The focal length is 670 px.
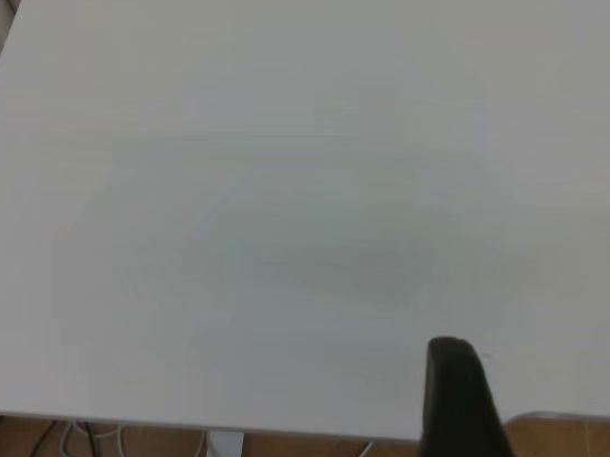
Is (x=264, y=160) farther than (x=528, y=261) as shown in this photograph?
Yes

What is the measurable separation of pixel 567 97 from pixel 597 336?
206 millimetres

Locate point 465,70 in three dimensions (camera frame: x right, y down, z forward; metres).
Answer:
(0.137, -0.136, 0.576)

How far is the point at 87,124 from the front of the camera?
565 millimetres

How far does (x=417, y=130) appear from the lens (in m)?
0.551

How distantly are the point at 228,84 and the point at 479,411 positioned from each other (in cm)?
51.3

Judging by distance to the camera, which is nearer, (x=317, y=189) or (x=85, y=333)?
(x=85, y=333)

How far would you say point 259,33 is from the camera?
1.974ft

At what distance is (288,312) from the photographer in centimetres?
48.5

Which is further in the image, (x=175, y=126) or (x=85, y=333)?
(x=175, y=126)

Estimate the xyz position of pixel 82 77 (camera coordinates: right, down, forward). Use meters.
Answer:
(-0.188, -0.128, 0.586)

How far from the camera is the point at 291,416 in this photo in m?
0.453

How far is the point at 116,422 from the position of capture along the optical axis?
46.0 cm

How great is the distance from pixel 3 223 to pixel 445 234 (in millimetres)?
335

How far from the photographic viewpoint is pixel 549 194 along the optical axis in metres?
0.520

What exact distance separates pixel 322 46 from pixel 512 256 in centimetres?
24.6

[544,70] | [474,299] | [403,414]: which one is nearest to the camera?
[403,414]

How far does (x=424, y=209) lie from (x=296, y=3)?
9.24 inches

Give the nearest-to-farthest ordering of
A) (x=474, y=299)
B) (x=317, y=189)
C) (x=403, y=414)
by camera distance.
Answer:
1. (x=403, y=414)
2. (x=474, y=299)
3. (x=317, y=189)

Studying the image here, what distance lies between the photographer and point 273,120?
56.0 cm

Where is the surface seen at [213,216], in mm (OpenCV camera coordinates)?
(-70, -9, 523)

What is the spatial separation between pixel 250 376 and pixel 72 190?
207mm

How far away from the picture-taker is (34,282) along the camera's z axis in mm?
504
